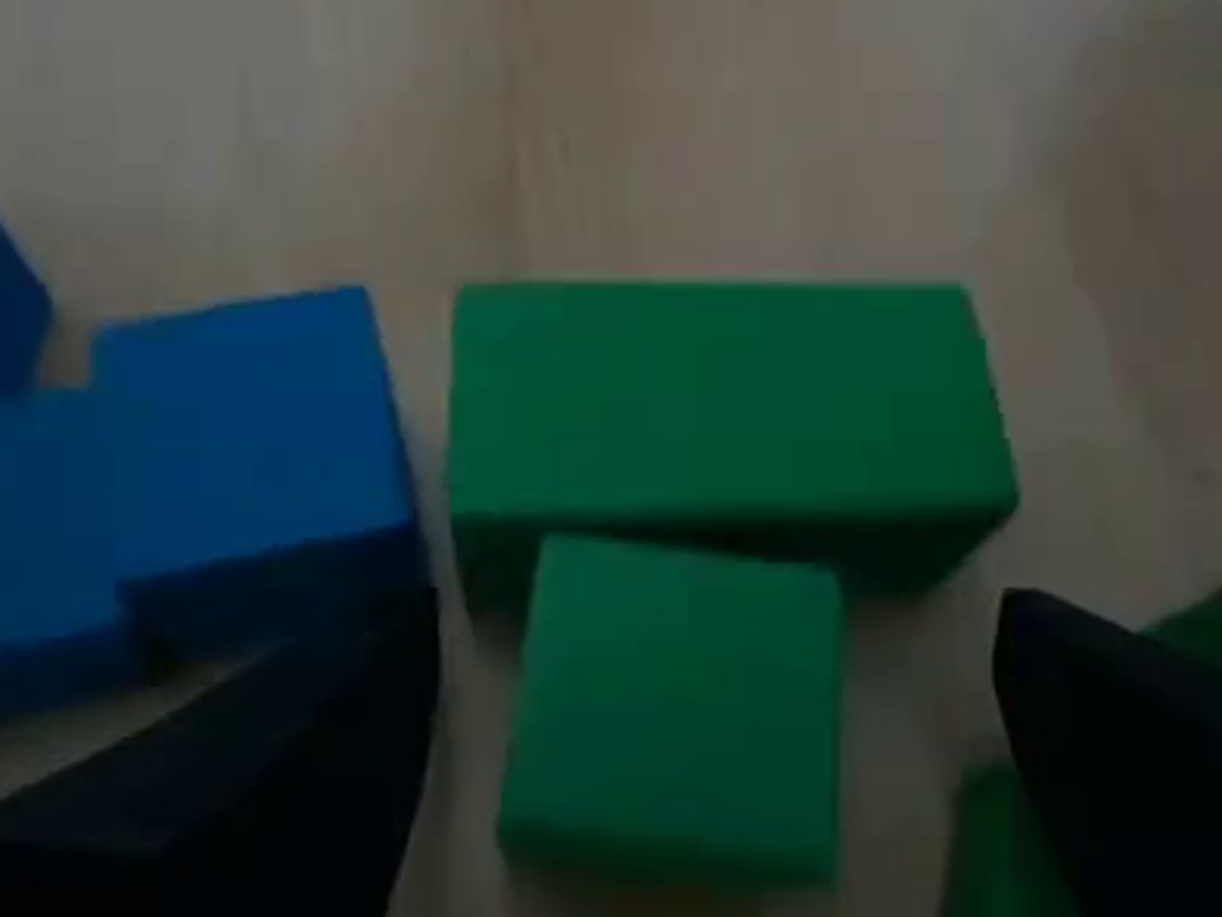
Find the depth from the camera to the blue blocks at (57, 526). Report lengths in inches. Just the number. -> 4.0
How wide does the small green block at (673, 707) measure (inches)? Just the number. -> 1.2
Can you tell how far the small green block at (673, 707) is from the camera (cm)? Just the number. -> 9.2
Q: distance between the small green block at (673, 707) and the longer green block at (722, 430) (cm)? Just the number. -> 3.0
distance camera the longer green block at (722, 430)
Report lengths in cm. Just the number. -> 10.6
